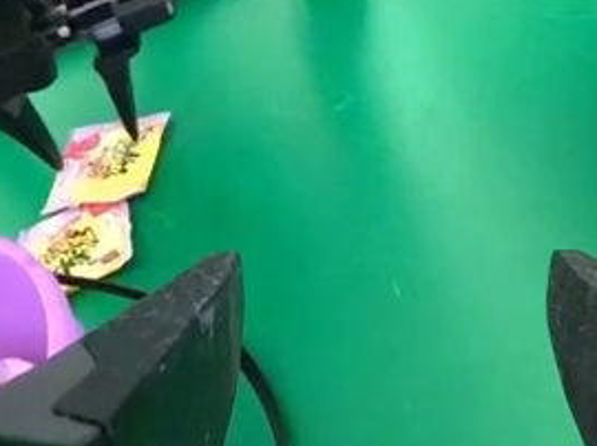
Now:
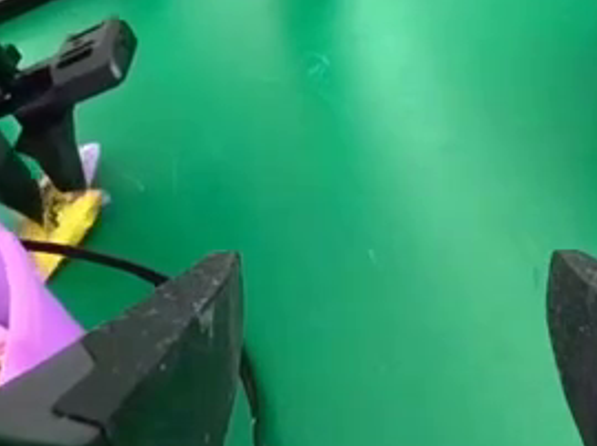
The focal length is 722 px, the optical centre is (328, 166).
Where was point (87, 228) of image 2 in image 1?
[119, 263]
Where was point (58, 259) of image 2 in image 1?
[90, 292]
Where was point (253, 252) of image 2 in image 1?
[279, 289]
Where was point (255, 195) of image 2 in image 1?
[281, 231]
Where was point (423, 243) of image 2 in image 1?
[448, 282]
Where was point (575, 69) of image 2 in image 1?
out of view
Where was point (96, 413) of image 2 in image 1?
on the gripper
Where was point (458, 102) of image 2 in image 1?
[482, 141]
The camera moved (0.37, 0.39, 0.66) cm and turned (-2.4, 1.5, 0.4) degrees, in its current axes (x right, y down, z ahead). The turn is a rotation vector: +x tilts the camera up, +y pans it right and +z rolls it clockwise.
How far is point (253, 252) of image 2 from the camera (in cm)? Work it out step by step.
In image 1: (279, 289)
Lens distortion: small
Without the rotation = (279, 289) rotated by (2.4, -1.5, -0.4) degrees = (261, 259)
Disparity in x = 261 - 253 = 8 px, too small to triangulate
Depth ~ 38.9 cm
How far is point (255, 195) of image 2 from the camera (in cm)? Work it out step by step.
In image 1: (281, 231)
Lens distortion: small
Without the rotation = (281, 231) rotated by (2.4, -1.5, -0.4) degrees = (262, 201)
Disparity in x = 262 - 255 = 7 px, too small to triangulate
Depth ~ 41.4 cm
